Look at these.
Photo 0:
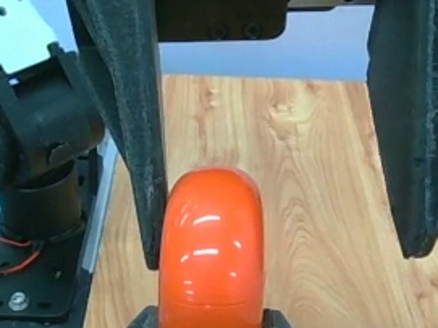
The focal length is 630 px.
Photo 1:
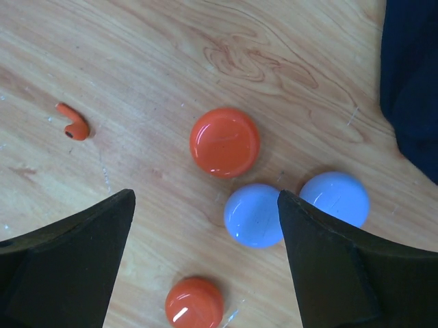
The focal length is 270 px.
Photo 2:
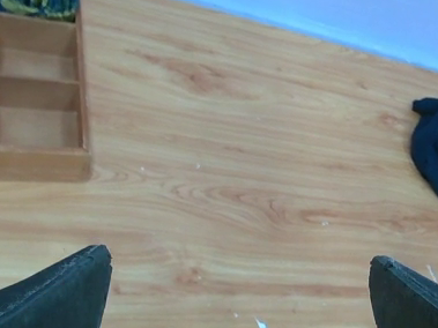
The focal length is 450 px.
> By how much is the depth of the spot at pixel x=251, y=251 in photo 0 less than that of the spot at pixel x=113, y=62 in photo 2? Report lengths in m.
0.451 metres.
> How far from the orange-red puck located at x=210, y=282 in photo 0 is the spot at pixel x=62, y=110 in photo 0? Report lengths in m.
0.341 metres.
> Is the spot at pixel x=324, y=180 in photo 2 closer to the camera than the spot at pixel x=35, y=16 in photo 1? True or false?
False.
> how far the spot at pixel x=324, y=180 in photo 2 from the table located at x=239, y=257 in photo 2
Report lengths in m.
0.172 metres.
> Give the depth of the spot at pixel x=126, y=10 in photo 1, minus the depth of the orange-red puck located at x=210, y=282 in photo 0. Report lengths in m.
0.071 metres.
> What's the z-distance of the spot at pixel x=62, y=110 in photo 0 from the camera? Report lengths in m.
0.431 metres.
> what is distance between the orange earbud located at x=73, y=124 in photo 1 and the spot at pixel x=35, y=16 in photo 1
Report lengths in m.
0.080 metres.
